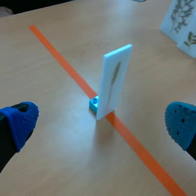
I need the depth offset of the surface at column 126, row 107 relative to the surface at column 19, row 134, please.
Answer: 244 mm.
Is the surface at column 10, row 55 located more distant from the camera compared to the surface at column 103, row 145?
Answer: Yes.
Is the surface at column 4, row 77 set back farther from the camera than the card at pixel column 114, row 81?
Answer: Yes.
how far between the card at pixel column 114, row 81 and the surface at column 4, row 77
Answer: 259 mm.
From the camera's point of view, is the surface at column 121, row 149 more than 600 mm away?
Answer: No.
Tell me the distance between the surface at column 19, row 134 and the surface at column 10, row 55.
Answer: 377 mm.
